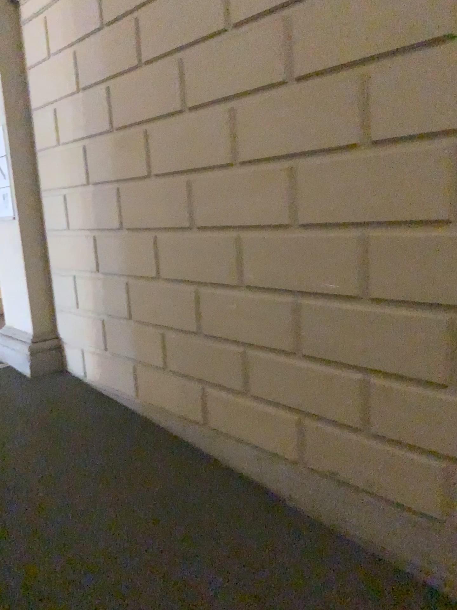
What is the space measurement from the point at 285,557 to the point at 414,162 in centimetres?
159

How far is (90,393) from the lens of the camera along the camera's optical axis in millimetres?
3557

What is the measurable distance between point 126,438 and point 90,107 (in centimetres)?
203

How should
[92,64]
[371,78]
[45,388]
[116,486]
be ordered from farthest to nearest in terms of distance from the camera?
[45,388] > [92,64] > [116,486] > [371,78]

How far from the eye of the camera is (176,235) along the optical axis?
2.73 m

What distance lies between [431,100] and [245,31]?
92 centimetres

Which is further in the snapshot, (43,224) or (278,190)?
(43,224)

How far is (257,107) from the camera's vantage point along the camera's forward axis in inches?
85.7

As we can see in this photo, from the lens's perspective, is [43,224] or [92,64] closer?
[92,64]

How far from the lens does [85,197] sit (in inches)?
132

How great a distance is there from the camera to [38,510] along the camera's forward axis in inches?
90.5

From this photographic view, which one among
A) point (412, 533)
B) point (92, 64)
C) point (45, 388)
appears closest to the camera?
point (412, 533)

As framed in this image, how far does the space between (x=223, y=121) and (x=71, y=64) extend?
1.49 m

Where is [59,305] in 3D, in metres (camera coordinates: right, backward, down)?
(-1.30, -3.91, 0.05)

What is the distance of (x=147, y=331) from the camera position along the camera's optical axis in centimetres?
308

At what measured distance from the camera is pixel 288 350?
2281 millimetres

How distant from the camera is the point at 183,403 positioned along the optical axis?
2.93 meters

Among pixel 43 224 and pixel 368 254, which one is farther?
pixel 43 224

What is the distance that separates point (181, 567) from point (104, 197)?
216 centimetres

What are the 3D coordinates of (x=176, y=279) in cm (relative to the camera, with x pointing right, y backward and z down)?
(-28, -279, -11)

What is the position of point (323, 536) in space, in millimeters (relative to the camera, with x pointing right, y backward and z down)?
(410, -2152, 1012)

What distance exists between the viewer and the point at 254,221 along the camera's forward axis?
7.54 ft

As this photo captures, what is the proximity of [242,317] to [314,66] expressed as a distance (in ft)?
3.73
